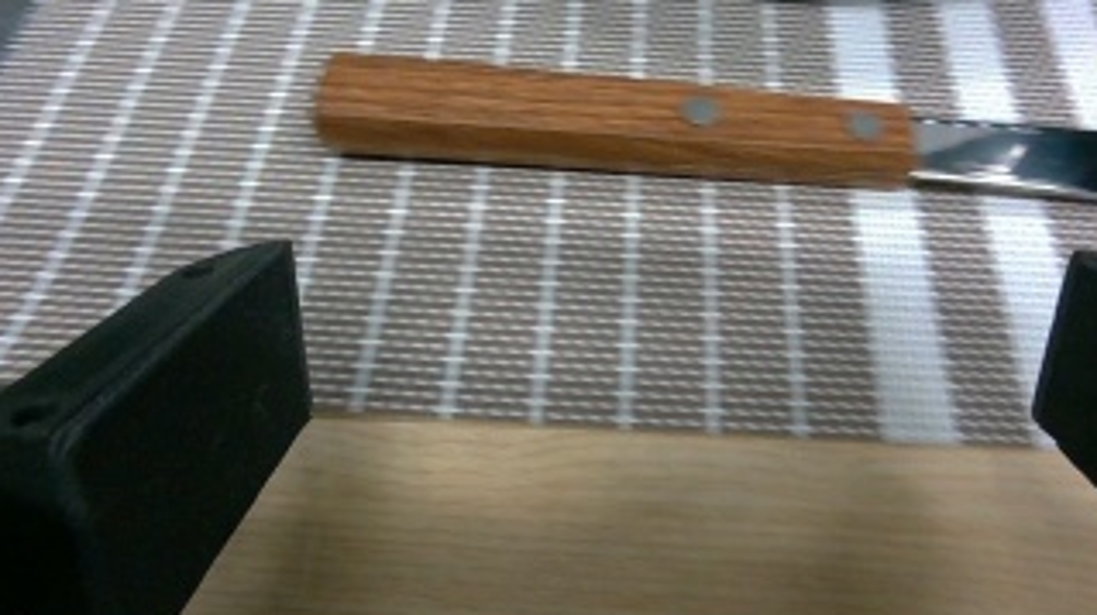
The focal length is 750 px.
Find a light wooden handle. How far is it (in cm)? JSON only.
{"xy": [407, 108], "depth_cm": 11.8}
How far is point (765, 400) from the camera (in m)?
0.110
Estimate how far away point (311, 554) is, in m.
0.097
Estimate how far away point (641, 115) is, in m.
0.120
